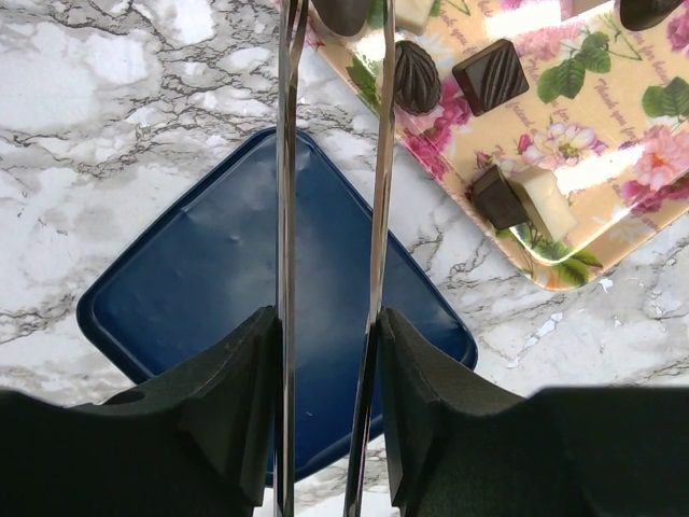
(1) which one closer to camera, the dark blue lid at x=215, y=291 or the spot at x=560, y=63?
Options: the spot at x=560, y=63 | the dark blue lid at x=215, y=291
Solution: the spot at x=560, y=63
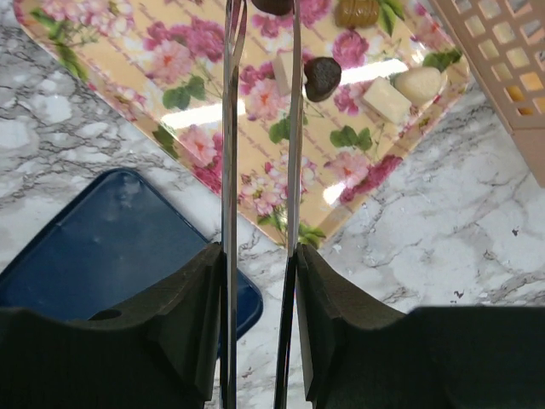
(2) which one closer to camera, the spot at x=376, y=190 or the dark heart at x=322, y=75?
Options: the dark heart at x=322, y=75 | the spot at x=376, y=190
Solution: the dark heart at x=322, y=75
